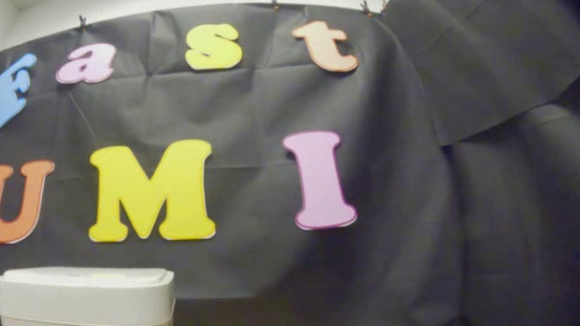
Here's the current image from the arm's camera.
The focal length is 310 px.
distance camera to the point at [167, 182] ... 50.5 centimetres
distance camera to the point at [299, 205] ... 54.4 centimetres
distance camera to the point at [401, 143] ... 54.6 centimetres
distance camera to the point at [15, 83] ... 43.0 centimetres
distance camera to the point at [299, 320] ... 52.0 centimetres
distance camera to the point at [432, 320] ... 53.2 centimetres
